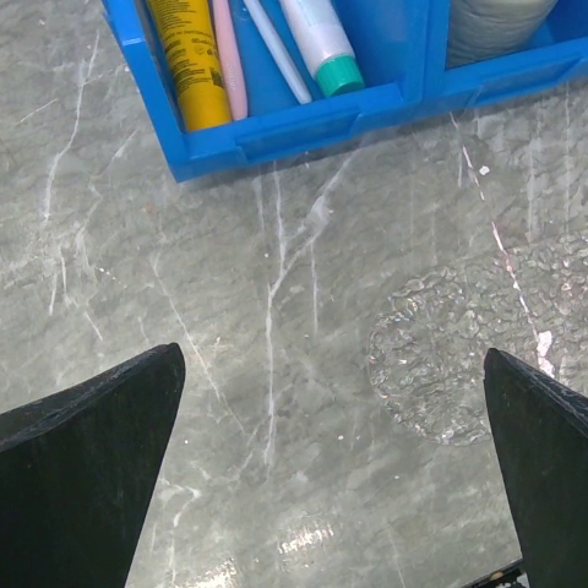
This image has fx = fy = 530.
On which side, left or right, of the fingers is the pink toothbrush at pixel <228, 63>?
left

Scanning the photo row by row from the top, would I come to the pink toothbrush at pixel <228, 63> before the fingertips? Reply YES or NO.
YES.

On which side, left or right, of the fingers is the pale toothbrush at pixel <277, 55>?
left

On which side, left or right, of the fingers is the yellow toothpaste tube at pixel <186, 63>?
left

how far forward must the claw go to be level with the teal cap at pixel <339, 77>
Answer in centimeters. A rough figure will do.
23

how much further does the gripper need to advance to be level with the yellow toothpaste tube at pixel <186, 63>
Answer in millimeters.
230

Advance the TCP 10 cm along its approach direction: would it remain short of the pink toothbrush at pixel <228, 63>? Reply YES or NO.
YES.

